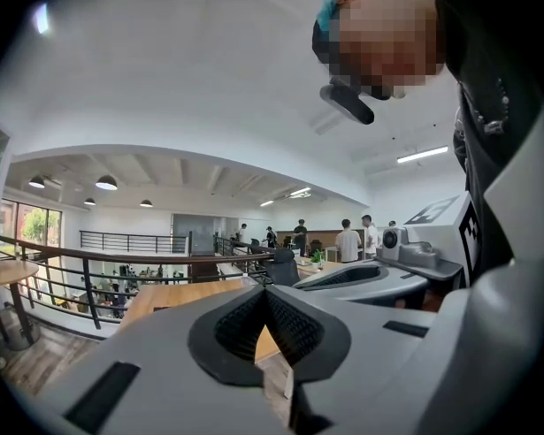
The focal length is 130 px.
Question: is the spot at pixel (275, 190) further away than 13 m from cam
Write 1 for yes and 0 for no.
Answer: 0

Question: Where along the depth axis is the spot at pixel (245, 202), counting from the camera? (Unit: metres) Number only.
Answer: 6.805

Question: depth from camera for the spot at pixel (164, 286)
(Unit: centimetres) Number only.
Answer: 89.0

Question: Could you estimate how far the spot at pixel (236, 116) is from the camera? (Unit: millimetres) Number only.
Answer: 1647

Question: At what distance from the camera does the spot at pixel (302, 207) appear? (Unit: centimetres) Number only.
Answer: 620.5

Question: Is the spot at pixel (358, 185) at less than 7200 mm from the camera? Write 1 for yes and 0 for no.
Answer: 1

